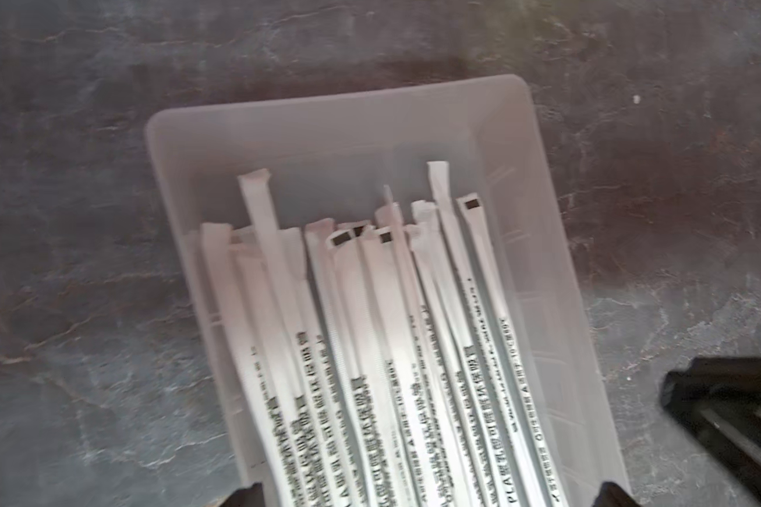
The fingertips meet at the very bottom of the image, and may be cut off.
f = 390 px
Please find the distance between the storage box at (343, 145) and the gripper's fingertips. Report lengths in millimetres. Just the number.
176

